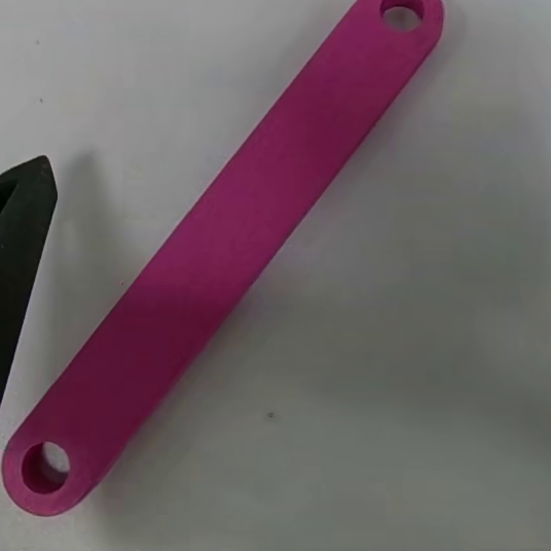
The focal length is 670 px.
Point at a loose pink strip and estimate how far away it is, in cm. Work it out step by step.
Location: (224, 241)
Opposite edges: (186, 215), (260, 273)
Apparent span = sqrt((260 - 186)**2 + (273 - 215)**2) = 94 px
True span ~ 1.8 cm
Depth = focal length * true span / apparent span = 670 * 1.8 / 94 = 12.8 cm
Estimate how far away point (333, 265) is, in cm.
13.4
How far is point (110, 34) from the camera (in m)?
0.147
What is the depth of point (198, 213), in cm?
13.0
